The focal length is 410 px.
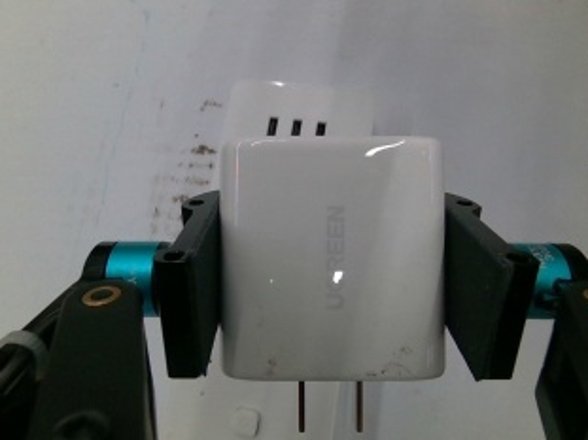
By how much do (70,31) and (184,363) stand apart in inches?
12.35

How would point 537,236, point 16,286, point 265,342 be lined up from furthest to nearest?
point 16,286 → point 537,236 → point 265,342

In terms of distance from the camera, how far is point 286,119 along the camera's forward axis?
0.237 m

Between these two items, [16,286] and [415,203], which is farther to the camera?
[16,286]

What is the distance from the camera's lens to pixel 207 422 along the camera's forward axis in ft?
0.668

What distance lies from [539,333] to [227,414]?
0.174 meters

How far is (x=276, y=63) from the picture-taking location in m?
0.279

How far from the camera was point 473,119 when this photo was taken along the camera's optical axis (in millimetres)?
258

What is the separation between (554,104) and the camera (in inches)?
10.07

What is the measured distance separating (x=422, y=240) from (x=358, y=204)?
1.6 cm

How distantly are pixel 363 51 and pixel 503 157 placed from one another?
11.3cm

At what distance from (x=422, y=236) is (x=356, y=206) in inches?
0.63

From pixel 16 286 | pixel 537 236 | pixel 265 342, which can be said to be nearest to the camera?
pixel 265 342

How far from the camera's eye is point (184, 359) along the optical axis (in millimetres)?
80

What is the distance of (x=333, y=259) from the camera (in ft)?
0.299

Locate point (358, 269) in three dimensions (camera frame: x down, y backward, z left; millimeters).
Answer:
(11, -91, -14)

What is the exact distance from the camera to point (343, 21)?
28.2 centimetres

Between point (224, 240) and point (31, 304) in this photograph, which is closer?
point (224, 240)

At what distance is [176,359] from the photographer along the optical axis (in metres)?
0.080

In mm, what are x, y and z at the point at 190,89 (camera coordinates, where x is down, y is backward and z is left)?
(-90, -281, 72)

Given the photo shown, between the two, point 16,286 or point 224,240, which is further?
point 16,286

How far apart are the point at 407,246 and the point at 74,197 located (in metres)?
0.248

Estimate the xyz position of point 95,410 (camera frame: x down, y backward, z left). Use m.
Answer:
(0.022, -0.048, 0.023)
